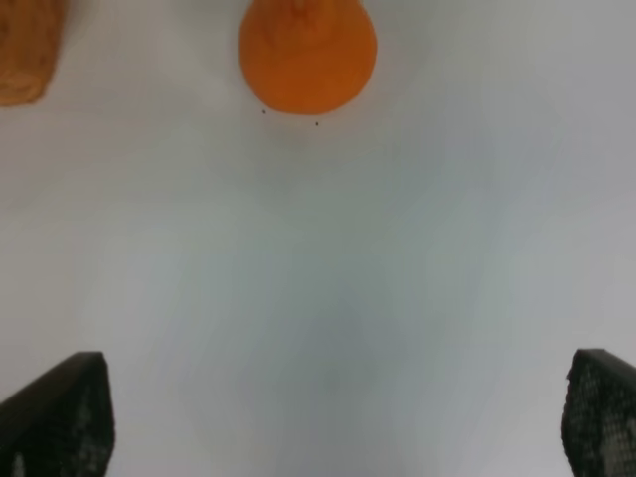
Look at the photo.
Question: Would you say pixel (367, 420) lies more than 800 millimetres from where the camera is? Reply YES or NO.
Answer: NO.

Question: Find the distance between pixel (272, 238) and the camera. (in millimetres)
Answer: 384 millimetres.

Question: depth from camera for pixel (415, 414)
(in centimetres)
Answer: 36.5 centimetres.

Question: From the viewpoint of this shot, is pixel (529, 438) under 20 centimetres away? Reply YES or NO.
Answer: NO.

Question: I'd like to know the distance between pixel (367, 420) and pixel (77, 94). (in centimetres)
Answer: 28.1 centimetres.

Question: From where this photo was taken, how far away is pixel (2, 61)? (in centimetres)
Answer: 32.7 centimetres.

